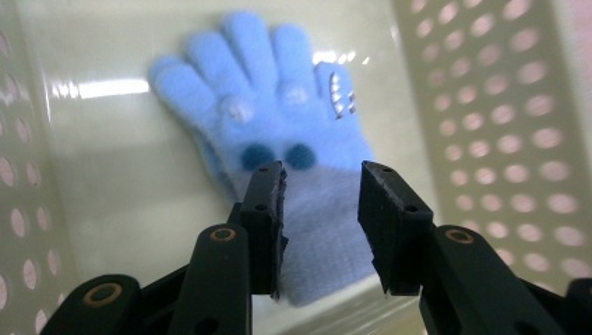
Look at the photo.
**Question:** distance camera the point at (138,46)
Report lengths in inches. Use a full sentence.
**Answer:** The camera sees the point at (138,46) at a depth of 5.4 inches.

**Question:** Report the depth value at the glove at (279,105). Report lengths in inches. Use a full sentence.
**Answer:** The depth of the glove at (279,105) is 5.4 inches.

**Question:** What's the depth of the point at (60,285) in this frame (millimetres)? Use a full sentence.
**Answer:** The point at (60,285) appears at a camera distance of 110 millimetres.

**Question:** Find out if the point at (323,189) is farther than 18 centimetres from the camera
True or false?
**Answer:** False

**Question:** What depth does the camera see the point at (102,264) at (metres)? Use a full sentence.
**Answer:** The range from the camera to the point at (102,264) is 0.127 metres.

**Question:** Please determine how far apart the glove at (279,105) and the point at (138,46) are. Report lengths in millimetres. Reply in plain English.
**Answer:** Straight-line distance, the glove at (279,105) to the point at (138,46): 70 millimetres.

